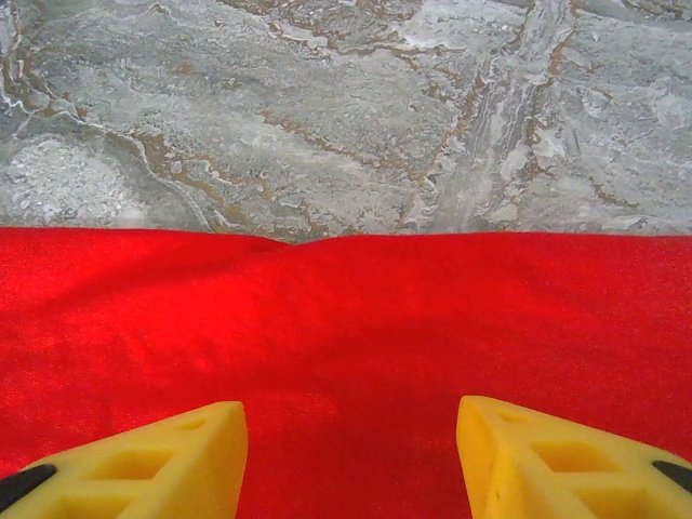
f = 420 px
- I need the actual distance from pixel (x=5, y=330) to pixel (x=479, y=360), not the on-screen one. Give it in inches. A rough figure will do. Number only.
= 7
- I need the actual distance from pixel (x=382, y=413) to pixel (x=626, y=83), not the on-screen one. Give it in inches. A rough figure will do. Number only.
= 6
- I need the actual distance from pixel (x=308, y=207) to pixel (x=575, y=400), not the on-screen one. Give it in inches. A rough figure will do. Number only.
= 4
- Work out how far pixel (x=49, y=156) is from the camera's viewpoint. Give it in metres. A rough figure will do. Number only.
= 0.18
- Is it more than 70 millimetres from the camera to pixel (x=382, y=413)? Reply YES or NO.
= YES
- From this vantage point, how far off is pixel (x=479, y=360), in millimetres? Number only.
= 139
